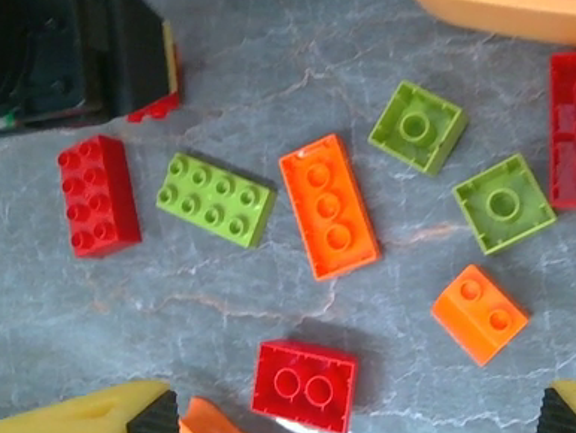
If the small orange brick at pixel x=479, y=314 were exchanged with the red two-stud brick at pixel x=305, y=385, would the small orange brick at pixel x=479, y=314 have to travel rightward in the camera's view? Answer in JSON. Answer: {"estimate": "no"}
Pushing the small orange brick at pixel x=479, y=314 in a straight line until it touches the red two-stud brick at pixel x=305, y=385: which way does the small orange brick at pixel x=479, y=314 travel in the camera's view, right or left? Answer in JSON. Answer: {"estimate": "left"}
